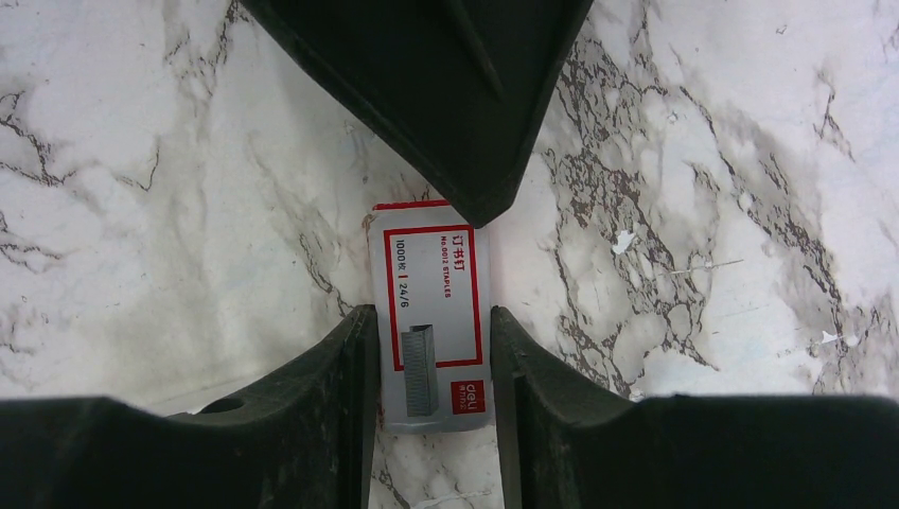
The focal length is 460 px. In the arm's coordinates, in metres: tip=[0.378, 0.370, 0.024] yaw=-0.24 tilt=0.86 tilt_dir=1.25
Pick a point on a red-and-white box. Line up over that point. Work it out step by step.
Red-and-white box: pixel (425, 246)
Going straight down, the gripper lands at: (436, 315)
Error right in the image: about -0.004 m
Error up in the image: about 0.023 m
Image right, in the arm's axes = (cos(yaw), sin(yaw)) = (cos(-0.24), sin(-0.24)) = (0.971, -0.238)
Image up, in the arm's axes = (-sin(yaw), cos(yaw)) = (0.238, 0.971)
Move = error right * image right + error up * image up = -0.004 * (0.971, -0.238) + 0.023 * (0.238, 0.971) = (0.002, 0.023) m
Target = tip + move = (0.378, 0.370) + (0.002, 0.023) = (0.380, 0.393) m
Length of the move = sqrt(0.002^2 + 0.023^2) = 0.023 m
Lined up already (within 0.02 m)? 0.023 >= 0.02, so no
